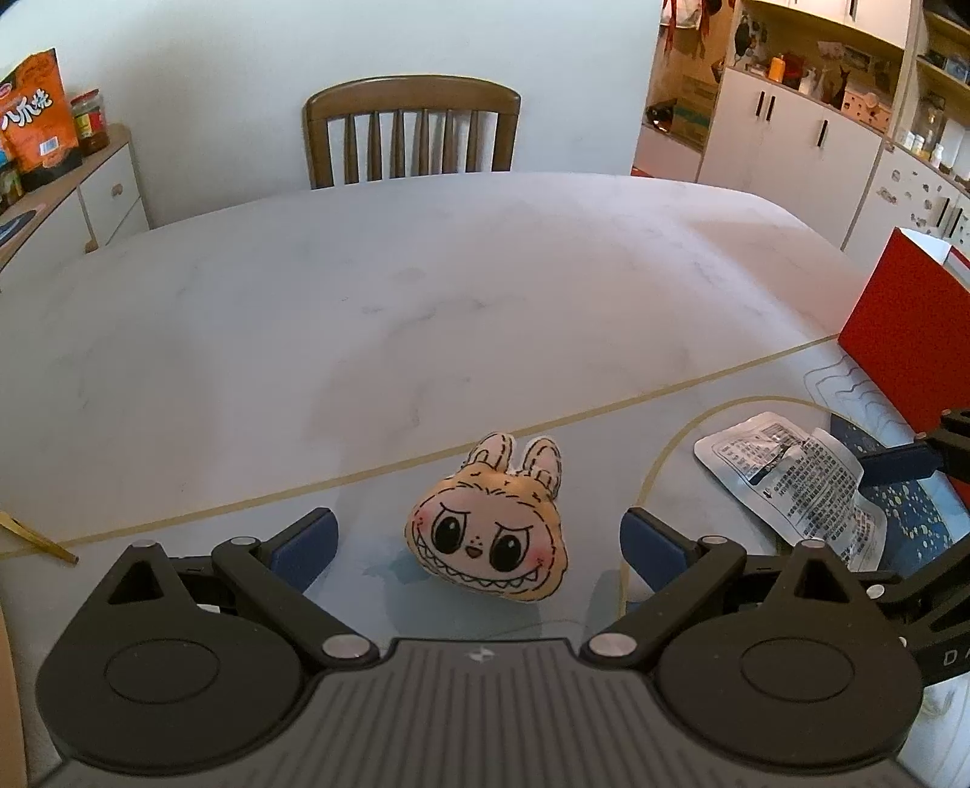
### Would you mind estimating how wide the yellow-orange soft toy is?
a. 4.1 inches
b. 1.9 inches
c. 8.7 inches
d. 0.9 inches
b

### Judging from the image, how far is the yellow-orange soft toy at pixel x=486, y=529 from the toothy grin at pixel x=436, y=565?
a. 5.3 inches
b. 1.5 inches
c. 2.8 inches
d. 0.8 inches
d

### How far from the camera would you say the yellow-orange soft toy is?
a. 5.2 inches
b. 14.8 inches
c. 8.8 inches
a

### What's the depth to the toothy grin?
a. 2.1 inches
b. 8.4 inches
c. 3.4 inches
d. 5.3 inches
d

